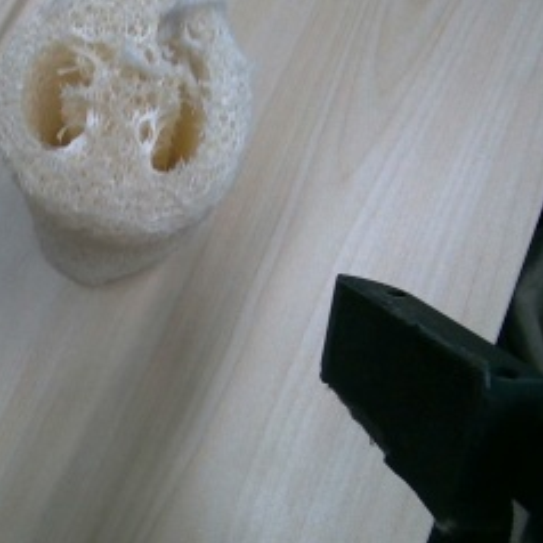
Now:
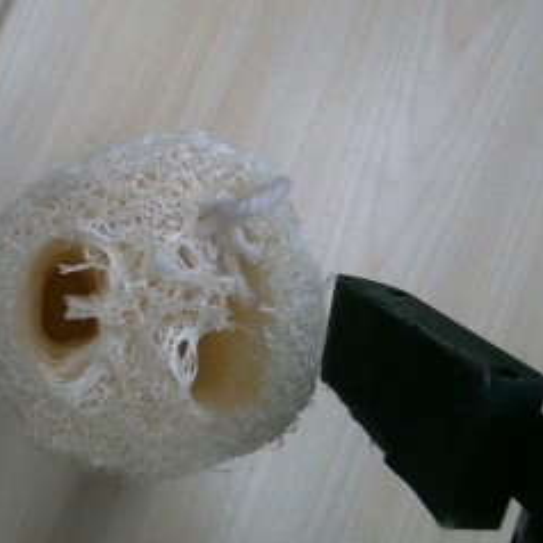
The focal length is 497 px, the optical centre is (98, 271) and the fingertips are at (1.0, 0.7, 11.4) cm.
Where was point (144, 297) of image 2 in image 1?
[116, 82]
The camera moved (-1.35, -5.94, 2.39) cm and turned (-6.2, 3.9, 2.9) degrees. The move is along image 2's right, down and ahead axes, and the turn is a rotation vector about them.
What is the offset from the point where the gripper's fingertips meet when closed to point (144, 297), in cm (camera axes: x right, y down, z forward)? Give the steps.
Same point in image 1: (116, 82)
Lens distortion: small
Corrected for the turn = (116, 82) rotated by (6.2, -3.9, -2.9) degrees = (71, 18)
Disparity in y = 18 − 297 = -279 px
Pixels from centre = 18 − 271 = -253 px
Depth = (focal length × move down − pixels from centre × move ahead) ÷ disparity = (497 × (-5.94) − (-253) × 2.39) ÷ (-279) = (-2952.18 − (-604.67)) ÷ (-279) = -2347.51 ÷ (-279) = 8.4 cm
Right of the camera = (x − centre x) × depth ÷ focal length = (144 − 98) × 8.4 ÷ 497 = 0.8 cm
Down from the camera = (y − centre y) × depth ÷ focal length = (297 − 271) × 8.4 ÷ 497 = 0.4 cm
From the fingertips = (right, down, depth) − fingertips = (0.8, 0.4, 8.4) − (1.0, 0.7, 11.4) = (-0.2, -0.3, -3.0) cm
Between the fingers? maybe
